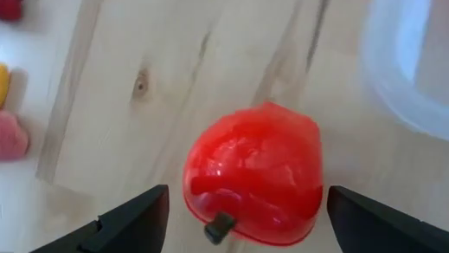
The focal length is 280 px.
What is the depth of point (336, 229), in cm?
9.9
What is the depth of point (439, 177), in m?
0.137
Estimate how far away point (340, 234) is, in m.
0.096
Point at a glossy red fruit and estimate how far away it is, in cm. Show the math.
Pixel: (253, 171)
Edge pixels: (192, 148), (322, 191)
Apparent size = √((322 - 192)² + (191 - 148)²) = 137 px
Physical size ≈ 5.1 cm
Depth = focal length · physical size / apparent size = 280 · 5.1 / 137 = 10.4 cm
